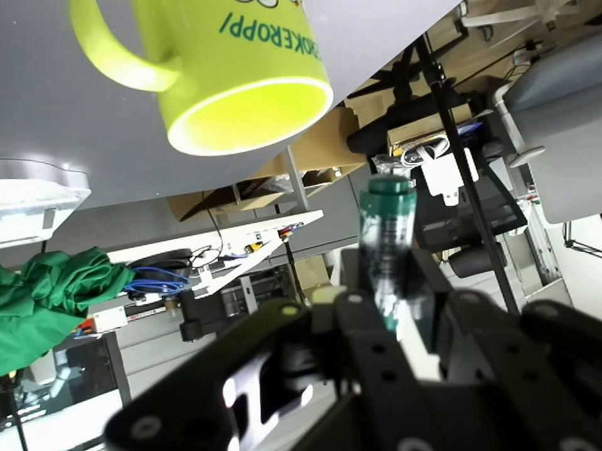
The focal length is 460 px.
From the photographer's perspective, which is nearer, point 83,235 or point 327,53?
point 327,53

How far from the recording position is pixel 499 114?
1999mm

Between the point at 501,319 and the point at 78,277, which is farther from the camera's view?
the point at 78,277

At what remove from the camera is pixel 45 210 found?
52.0 cm

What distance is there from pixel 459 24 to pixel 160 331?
2.395m

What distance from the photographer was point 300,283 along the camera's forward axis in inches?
125.72

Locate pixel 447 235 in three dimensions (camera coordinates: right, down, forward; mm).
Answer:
(812, 54, 2548)

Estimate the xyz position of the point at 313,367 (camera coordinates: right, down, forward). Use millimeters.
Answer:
(3, 38, 121)

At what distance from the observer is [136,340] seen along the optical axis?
2834 mm

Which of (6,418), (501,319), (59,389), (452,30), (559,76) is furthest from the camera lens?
(59,389)

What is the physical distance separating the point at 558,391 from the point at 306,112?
0.633ft

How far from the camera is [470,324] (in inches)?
4.51

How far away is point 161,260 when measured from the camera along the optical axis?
1.475 metres

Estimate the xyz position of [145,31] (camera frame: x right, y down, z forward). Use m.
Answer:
(-0.073, -0.091, 0.217)

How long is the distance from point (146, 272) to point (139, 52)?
120.1 centimetres

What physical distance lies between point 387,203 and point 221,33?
104mm

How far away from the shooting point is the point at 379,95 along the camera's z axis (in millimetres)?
2295

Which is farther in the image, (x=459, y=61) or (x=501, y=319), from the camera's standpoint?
(x=459, y=61)

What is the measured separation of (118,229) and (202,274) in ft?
1.988

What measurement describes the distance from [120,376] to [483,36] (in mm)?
2764

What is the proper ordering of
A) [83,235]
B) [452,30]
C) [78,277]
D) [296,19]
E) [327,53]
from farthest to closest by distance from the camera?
1. [452,30]
2. [83,235]
3. [78,277]
4. [327,53]
5. [296,19]

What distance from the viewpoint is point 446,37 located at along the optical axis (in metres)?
2.220

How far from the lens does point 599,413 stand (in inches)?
4.12
